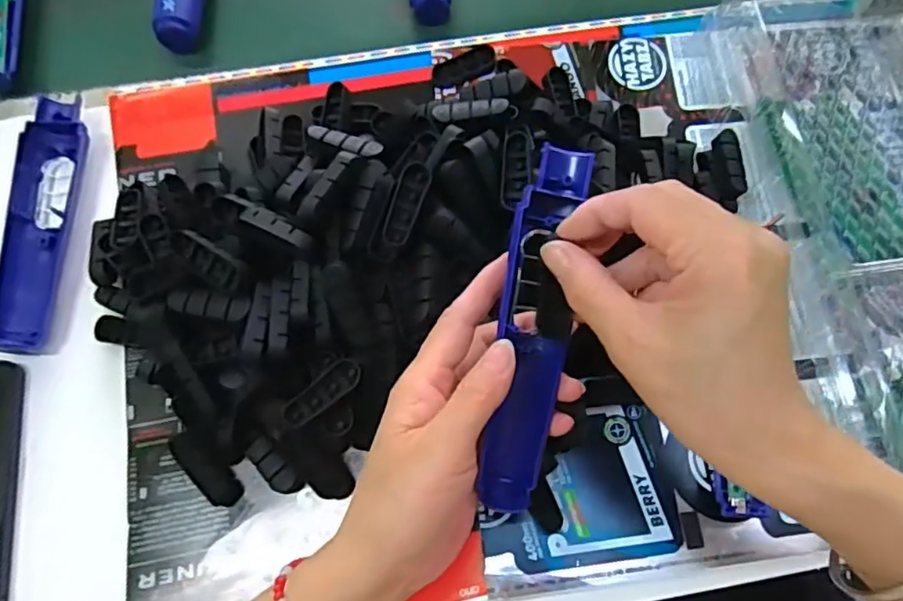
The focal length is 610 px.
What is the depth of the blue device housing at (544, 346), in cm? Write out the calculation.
Edges: (561, 148), (505, 513)
Actual size ~ 17.9 cm
Size in the image = sqrt((561 - 505)**2 + (513 - 148)**2) = 369 px
Distance from the camera = focal length * actual size / size in the image = 610 * 17.9 / 369 = 29.6 cm
